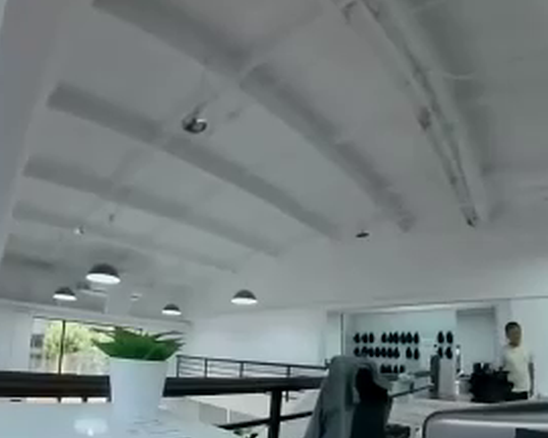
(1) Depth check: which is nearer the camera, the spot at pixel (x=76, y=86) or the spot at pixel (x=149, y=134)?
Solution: the spot at pixel (x=76, y=86)
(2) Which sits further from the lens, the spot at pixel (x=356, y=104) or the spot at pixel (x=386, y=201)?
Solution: the spot at pixel (x=386, y=201)
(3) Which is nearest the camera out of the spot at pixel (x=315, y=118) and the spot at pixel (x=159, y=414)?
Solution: the spot at pixel (x=159, y=414)
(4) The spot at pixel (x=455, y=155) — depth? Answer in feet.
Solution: 12.8 feet
